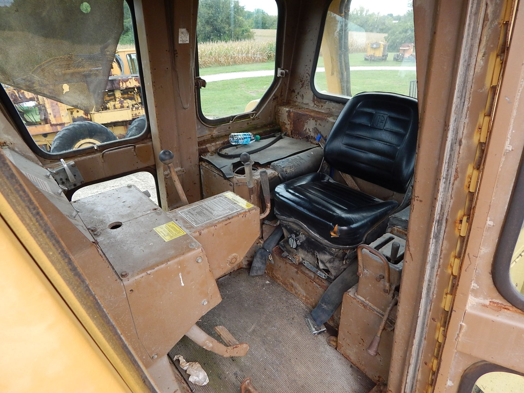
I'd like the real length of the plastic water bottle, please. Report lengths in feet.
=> approx. 0.6 feet
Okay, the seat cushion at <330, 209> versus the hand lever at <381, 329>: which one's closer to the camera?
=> the hand lever
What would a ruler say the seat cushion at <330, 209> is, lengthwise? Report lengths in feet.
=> approx. 1.7 feet
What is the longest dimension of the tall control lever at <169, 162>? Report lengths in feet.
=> approx. 0.7 feet
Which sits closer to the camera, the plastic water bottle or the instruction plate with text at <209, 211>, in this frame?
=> the instruction plate with text
